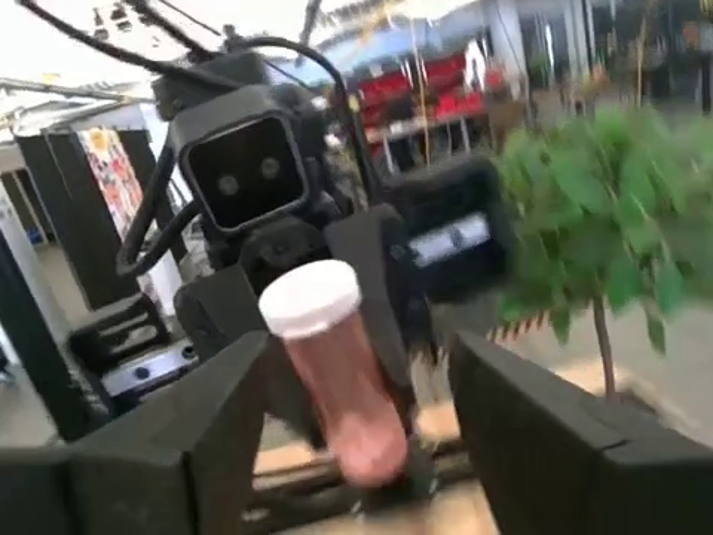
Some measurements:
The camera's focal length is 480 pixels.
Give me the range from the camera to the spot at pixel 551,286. 392 mm.
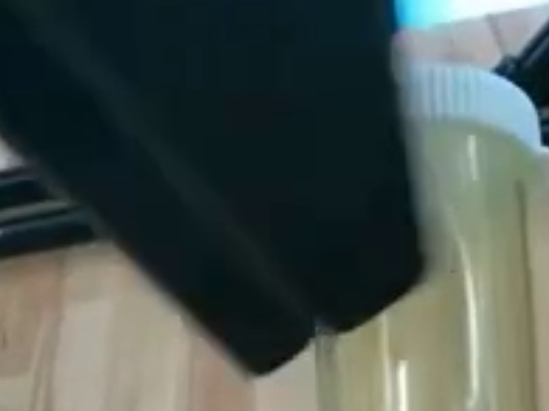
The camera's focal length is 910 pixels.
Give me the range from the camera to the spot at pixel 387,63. 80 mm.
